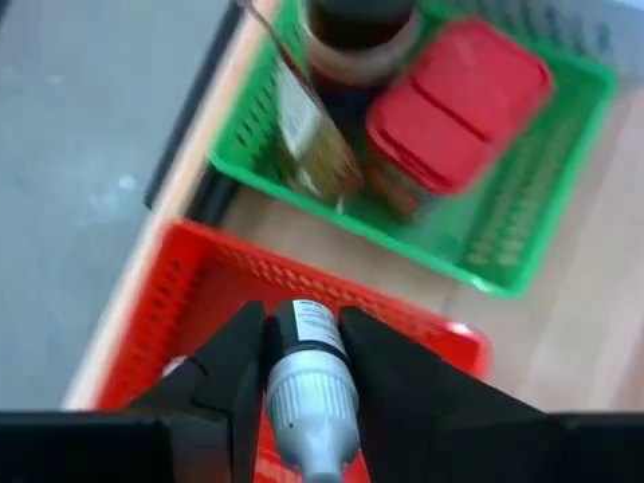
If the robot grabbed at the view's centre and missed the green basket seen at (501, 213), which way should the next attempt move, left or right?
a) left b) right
b)

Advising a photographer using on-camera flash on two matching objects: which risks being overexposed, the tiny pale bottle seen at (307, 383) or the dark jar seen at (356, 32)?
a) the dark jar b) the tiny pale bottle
b)

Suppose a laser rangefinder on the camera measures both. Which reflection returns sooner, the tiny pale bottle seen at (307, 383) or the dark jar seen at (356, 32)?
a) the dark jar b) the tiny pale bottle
b)

